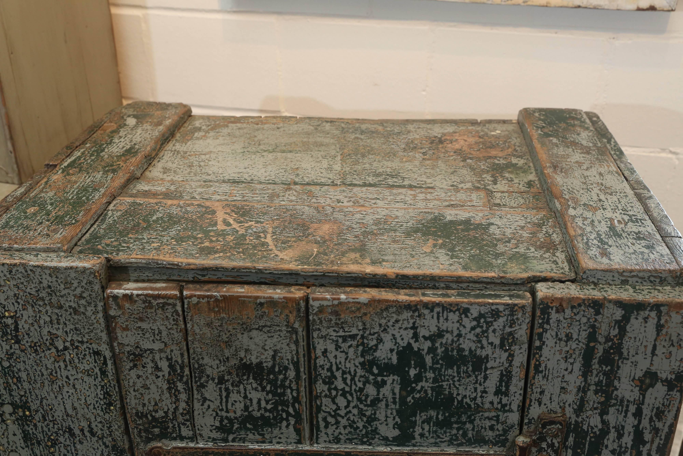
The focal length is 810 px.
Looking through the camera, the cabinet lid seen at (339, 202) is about 107.4 cm away.
